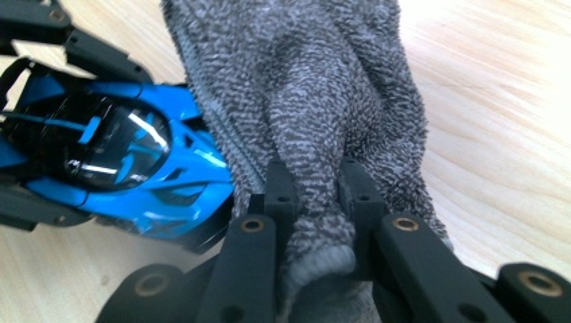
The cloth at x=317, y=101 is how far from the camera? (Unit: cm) 9.2cm
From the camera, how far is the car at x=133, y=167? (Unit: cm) 11.9cm
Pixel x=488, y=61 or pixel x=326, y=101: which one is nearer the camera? pixel x=326, y=101
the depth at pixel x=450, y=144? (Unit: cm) 18.6cm
